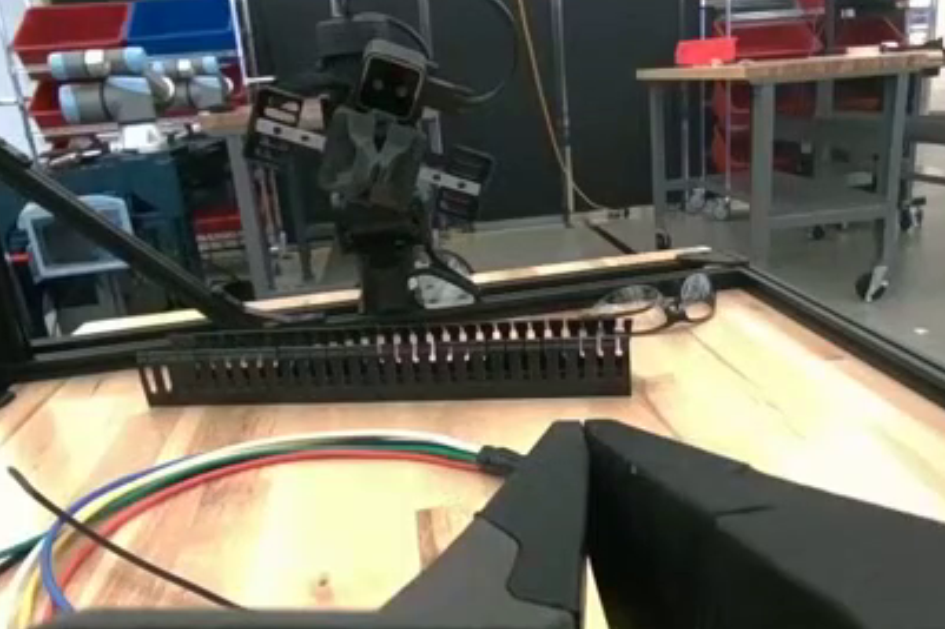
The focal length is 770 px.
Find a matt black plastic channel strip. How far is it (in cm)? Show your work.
Position in the image: (538, 359)
Opposite edges: (140, 367), (627, 356)
Apparent span = √((627 - 140)² + (367 - 356)²) = 487 px
True span ≈ 40.4 cm
Distance from the camera = focal length × true span / apparent span = 770 × 40.4 / 487 = 63.9 cm
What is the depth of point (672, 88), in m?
4.536
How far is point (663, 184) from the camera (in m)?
4.400
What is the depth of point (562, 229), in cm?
466.7
